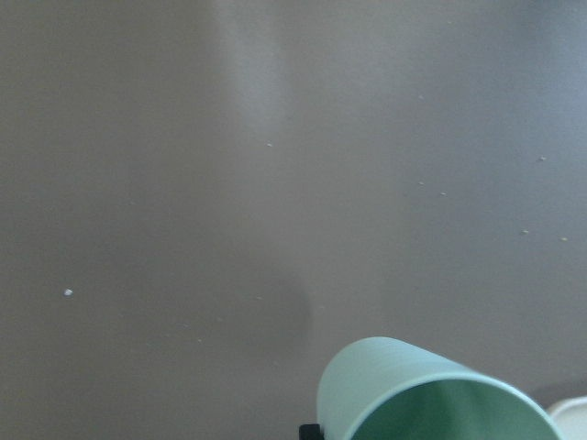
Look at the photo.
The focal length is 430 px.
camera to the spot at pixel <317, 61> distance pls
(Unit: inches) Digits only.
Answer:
11.5
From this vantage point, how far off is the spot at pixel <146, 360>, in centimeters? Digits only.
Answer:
24.8
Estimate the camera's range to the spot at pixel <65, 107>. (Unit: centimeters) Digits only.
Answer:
26.0
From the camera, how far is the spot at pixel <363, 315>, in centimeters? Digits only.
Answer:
27.4
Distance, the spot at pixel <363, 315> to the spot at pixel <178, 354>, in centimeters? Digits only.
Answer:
11.6
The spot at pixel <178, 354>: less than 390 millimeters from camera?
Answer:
Yes
